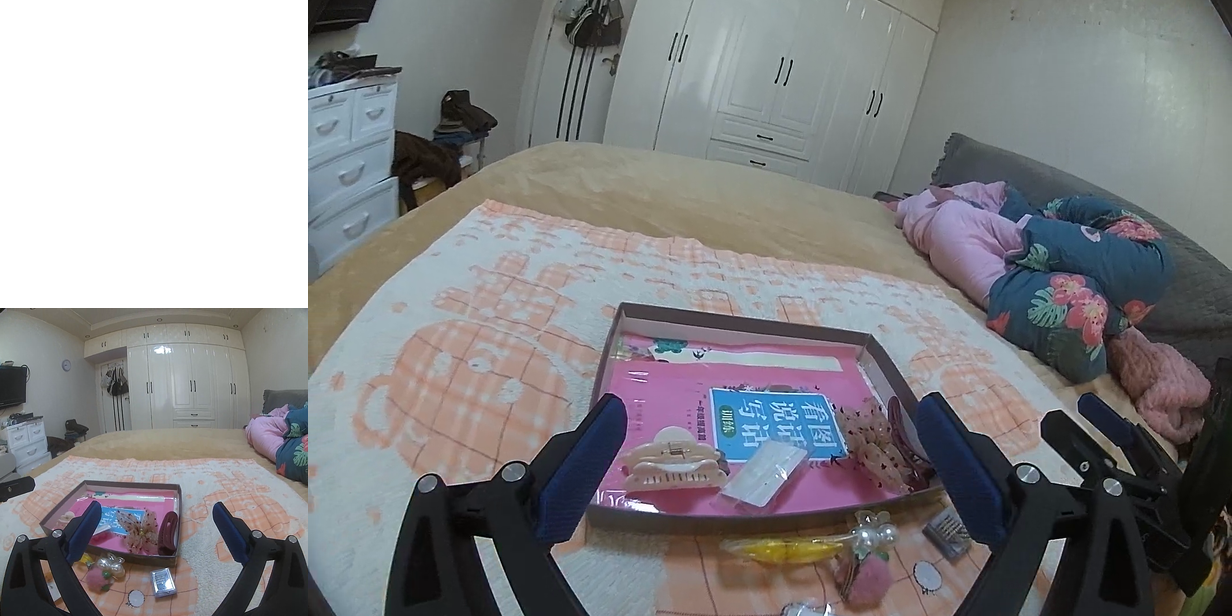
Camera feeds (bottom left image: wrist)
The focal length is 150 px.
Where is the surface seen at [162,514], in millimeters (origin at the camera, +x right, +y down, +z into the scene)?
(21, 122, 328)

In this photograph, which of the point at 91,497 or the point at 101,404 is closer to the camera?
the point at 91,497

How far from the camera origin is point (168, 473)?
20.13 inches

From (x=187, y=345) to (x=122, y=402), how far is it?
187.2 centimetres

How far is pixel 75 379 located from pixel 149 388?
148.9cm

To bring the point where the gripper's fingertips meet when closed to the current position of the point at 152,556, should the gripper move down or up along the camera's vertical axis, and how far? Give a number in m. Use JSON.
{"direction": "down", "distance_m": 0.103}

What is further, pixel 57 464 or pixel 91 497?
pixel 57 464

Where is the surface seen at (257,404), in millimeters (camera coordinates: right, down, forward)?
(1850, -1035, 1981)

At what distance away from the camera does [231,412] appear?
92.74 inches

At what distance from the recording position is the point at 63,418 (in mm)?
2072

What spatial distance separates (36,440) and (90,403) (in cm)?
195.8

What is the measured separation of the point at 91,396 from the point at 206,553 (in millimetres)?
3500

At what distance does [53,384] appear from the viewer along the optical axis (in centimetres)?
168.1

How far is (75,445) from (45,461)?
0.545 metres

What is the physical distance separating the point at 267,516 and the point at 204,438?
3.034 ft

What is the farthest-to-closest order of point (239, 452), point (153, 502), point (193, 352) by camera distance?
point (193, 352), point (239, 452), point (153, 502)

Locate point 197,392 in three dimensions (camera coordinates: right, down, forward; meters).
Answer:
(0.773, -1.257, 2.352)

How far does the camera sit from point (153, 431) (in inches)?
61.78

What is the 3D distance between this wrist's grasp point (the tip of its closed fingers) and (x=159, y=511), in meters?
0.226

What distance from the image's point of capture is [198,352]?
2051 millimetres

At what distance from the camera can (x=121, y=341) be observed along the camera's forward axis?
6.924 ft

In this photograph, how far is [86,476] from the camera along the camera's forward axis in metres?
0.533

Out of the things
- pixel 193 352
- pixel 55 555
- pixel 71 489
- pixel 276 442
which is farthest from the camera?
pixel 193 352

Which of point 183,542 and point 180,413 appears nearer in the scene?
point 183,542

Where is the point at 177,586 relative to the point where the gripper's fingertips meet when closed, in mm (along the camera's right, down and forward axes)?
(29, 147, 27)

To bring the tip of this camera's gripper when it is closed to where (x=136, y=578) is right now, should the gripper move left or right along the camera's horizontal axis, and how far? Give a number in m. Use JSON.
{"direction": "left", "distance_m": 0.033}

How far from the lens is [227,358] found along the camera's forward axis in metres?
1.991
